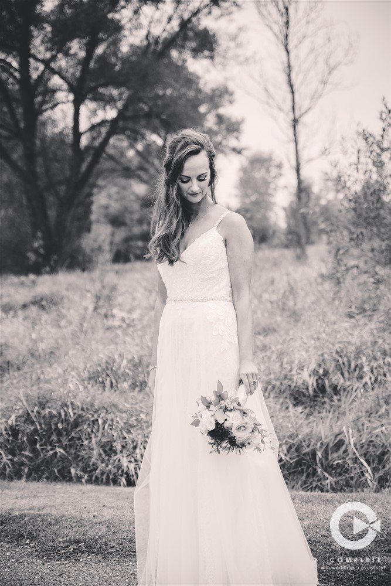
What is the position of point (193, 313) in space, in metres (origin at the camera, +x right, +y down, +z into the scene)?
(-0.01, 0.11, 2.61)

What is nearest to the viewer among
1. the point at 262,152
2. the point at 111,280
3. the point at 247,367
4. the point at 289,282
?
the point at 247,367

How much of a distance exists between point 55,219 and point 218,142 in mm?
5177

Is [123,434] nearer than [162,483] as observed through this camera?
No

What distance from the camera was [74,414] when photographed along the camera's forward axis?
4.93m

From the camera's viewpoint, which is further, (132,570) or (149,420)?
(149,420)

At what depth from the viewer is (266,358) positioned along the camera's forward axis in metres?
5.68

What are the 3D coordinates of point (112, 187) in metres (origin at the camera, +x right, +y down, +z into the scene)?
(-2.98, -3.76, 17.56)

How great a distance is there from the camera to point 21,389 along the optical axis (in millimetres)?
5293

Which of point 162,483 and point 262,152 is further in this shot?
point 262,152

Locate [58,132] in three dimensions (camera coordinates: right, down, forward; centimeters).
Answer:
(-312, -365, 1117)

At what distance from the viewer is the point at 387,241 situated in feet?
20.5

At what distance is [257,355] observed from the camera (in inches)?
227

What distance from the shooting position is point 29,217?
34.2 feet

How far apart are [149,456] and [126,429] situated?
1.97 metres

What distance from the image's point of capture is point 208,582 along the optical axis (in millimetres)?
2344

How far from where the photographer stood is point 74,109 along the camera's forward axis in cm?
1097

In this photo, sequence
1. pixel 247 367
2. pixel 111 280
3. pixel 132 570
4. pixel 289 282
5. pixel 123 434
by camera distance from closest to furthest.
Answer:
pixel 247 367
pixel 132 570
pixel 123 434
pixel 289 282
pixel 111 280

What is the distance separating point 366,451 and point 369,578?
1.56 m

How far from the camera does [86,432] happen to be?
4.80m

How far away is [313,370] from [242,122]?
33.5ft

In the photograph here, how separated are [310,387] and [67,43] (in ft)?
28.7

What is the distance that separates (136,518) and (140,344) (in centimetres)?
351
